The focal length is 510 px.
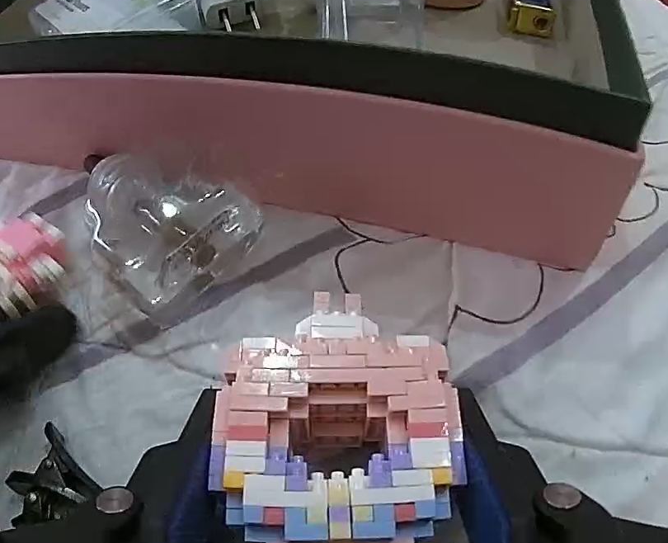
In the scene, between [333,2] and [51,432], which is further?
[333,2]

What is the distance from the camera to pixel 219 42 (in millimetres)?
115

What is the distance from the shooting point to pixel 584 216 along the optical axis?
0.398 ft

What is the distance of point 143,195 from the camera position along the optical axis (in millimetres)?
147

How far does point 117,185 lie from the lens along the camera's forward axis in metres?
0.15

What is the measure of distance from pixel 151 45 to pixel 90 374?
0.09 meters

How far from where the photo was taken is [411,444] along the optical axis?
0.09 metres

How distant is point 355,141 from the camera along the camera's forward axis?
4.99 inches

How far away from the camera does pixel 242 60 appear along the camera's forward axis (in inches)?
4.62

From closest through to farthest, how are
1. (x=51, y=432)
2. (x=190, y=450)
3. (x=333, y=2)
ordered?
(x=190, y=450), (x=51, y=432), (x=333, y=2)

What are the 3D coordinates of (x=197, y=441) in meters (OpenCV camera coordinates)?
(-0.027, 0.033, 0.093)

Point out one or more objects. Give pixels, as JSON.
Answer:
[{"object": "clear glass bottle", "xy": [170, 231]}]

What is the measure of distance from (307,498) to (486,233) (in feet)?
0.29

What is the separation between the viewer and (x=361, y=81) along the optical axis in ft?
0.37

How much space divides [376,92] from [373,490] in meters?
0.09

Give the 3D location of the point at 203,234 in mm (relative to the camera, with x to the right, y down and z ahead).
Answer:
(-37, -10, 141)

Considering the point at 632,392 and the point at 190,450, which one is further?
the point at 632,392

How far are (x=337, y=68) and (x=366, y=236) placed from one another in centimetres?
5.3
